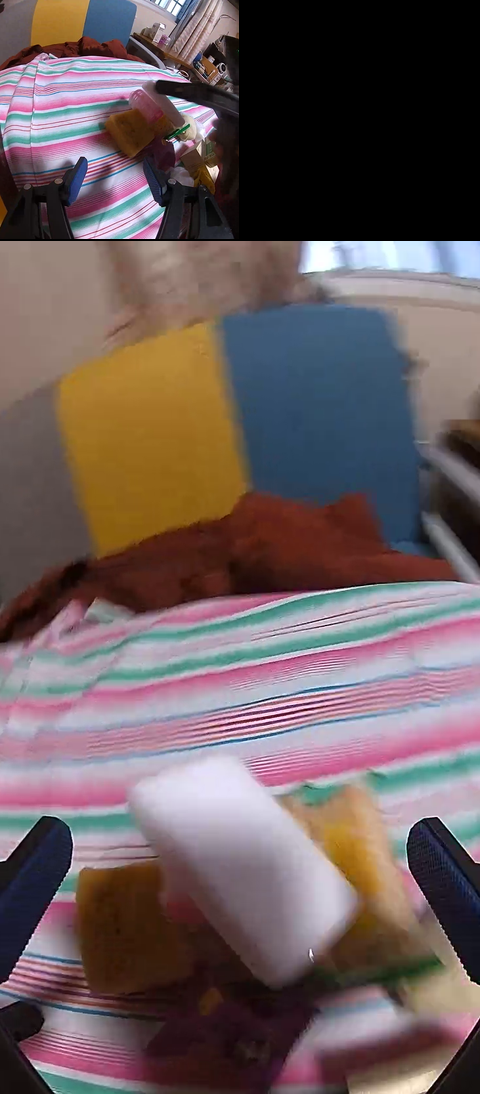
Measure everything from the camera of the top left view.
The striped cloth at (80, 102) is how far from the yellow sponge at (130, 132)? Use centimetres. About 11 centimetres apart.
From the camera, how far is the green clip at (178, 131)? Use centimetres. It's about 23 centimetres away.
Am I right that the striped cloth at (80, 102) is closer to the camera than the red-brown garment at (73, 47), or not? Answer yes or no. yes
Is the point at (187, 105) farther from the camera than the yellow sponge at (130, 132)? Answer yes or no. yes
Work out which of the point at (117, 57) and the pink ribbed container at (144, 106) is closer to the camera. I'd say the pink ribbed container at (144, 106).
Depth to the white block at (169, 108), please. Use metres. Close to 0.18 metres.
